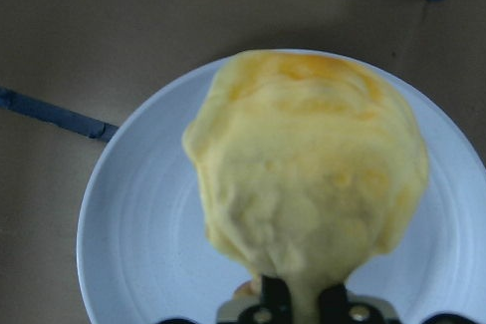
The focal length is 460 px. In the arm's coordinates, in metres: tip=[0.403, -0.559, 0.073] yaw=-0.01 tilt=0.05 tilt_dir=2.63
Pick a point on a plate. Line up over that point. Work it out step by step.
Plate: at (148, 266)
Going straight down, the gripper lands at: (297, 276)
Error right in the image: about -0.075 m
Error up in the image: about -0.029 m, after correcting for the viewing angle (in raw pixels, the point is above the landing spot)
Image right, in the arm's axes = (cos(yaw), sin(yaw)) = (cos(-0.01), sin(-0.01)) = (1.000, -0.010)
Image up, in the arm's axes = (-sin(yaw), cos(yaw)) = (0.010, 1.000)
Move = error right * image right + error up * image up = -0.075 * (1.000, -0.010) + (-0.029) * (0.010, 1.000) = (-0.075, -0.028) m
Goal = tip + move = (0.403, -0.559) + (-0.075, -0.028) = (0.328, -0.587) m
Distance to move = sqrt((-0.075)^2 + (-0.028)^2) = 0.080 m
Lined up already (within 0.02 m)? 0.080 >= 0.02, so no
